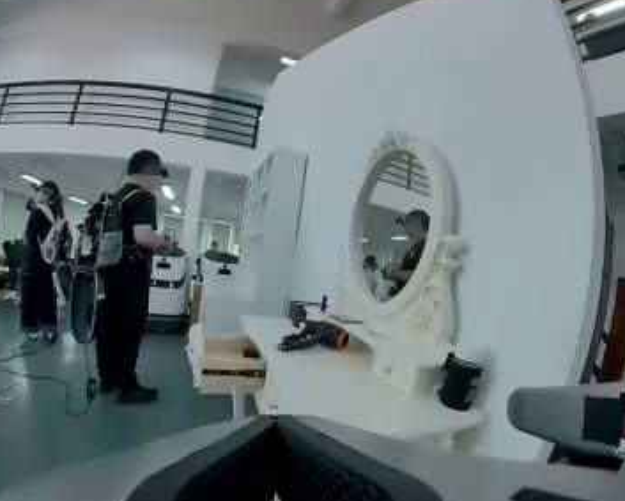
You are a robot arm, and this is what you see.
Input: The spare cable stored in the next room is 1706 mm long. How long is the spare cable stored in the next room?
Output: The spare cable is 1706 mm long.
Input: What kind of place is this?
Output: A large indoor workspace with a green floor.
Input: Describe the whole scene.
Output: A white dressing table with an ornate oval mirror stands against a pale wall, with an open drawer, a black and orange object and a dark cylindrical container on it. To the left, two people in dark clothes and caps stand on a green floor with cables running across it. A balcony with a dark railing runs above them, and parts of a gripper show along the bottom edge.
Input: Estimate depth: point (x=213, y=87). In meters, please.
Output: 3.985 metres
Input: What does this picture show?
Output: It shows a white vanity table with an oval mirror in a large indoor space, with two people wearing gear on their backs standing nearby.
